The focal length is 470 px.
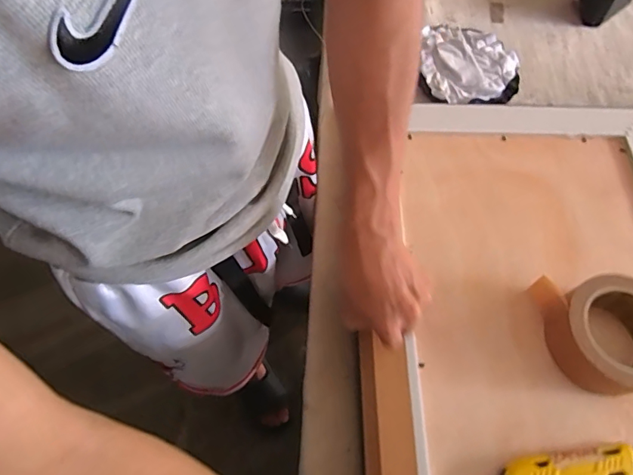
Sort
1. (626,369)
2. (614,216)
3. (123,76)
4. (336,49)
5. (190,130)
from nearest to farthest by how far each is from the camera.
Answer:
1. (123,76)
2. (190,130)
3. (336,49)
4. (626,369)
5. (614,216)

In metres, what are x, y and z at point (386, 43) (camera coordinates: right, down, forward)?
(0.050, -0.139, 0.335)

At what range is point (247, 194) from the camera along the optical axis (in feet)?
1.323

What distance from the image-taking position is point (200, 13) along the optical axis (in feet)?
0.738

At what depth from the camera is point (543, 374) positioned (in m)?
0.460

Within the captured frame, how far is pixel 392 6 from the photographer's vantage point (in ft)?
1.057

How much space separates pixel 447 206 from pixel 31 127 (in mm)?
444

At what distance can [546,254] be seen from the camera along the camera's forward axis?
52.5 centimetres

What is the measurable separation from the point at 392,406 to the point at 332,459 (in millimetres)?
77

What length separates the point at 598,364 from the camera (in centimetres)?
42.3

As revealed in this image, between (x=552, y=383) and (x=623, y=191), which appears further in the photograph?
(x=623, y=191)

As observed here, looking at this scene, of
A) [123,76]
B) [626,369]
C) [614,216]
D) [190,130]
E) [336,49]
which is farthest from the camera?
[614,216]

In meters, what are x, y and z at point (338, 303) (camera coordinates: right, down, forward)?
(0.023, 0.069, 0.485)

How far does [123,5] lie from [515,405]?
44.8 cm

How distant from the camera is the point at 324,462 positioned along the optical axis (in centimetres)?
44.0

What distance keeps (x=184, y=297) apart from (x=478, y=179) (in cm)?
36.7

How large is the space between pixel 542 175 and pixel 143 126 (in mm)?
492

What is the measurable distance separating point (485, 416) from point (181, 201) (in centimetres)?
33.9

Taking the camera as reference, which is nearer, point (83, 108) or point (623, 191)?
point (83, 108)

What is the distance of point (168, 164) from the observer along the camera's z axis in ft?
1.004

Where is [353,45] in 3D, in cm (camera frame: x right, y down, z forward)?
(2.7, -14.1, 34.3)

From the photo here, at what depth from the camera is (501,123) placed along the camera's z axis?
24.01 inches
